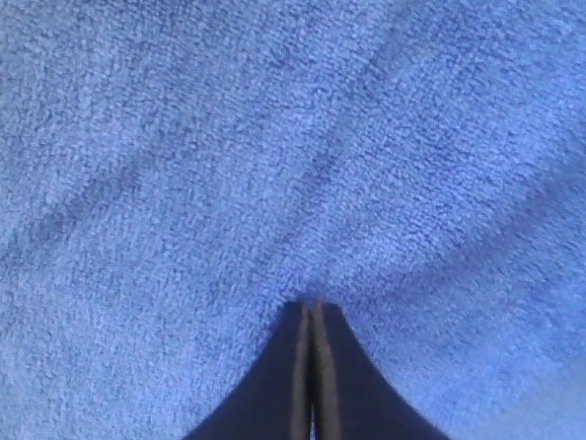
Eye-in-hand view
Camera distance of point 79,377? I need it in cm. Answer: 11.7
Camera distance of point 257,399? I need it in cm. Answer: 7.7
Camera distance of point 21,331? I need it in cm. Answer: 11.4
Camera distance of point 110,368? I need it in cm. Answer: 11.7
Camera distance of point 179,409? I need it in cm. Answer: 11.9
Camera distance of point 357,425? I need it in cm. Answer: 7.0
